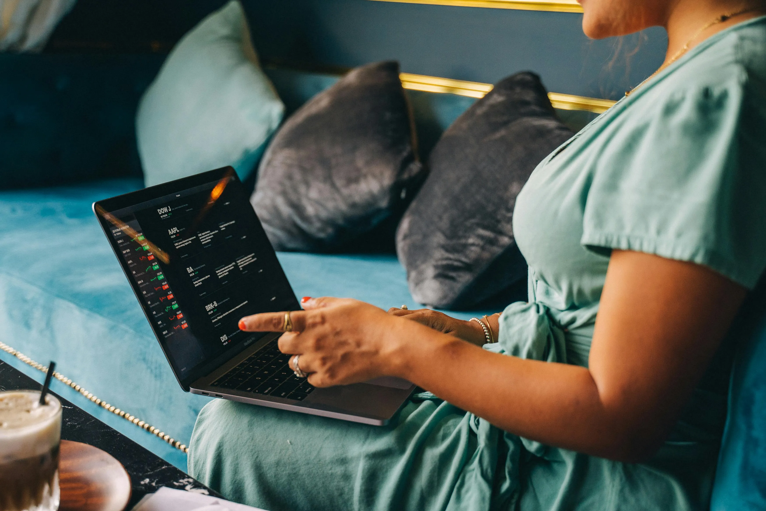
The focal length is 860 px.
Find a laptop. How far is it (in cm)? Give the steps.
Location: (217, 289)
Edge pixels: (129, 195), (375, 424)
Size in pixels = √((375 - 129)² + (424 - 195)²) = 336 px
Actual size ≈ 34.0 cm
Distance from the camera = focal length × actual size / size in pixels = 860 × 34.0 / 336 = 87.0 cm
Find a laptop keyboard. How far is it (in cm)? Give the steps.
Location: (266, 375)
Edge pixels: (213, 381), (313, 387)
Size in pixels = √((313 - 213)² + (387 - 381)²) = 100 px
Actual size ≈ 9.8 cm
Distance from the camera = focal length × actual size / size in pixels = 860 × 9.8 / 100 = 84.3 cm
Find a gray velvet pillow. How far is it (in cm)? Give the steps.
Location: (477, 197)
Edge pixels: (431, 305), (530, 73)
Size in pixels = √((530 - 431)² + (305 - 73)²) = 252 px
Actual size ≈ 35.7 cm
Distance from the camera = focal length × actual size / size in pixels = 860 × 35.7 / 252 = 121.8 cm
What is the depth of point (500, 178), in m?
1.182
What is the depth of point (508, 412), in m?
0.691
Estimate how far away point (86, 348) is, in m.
1.208
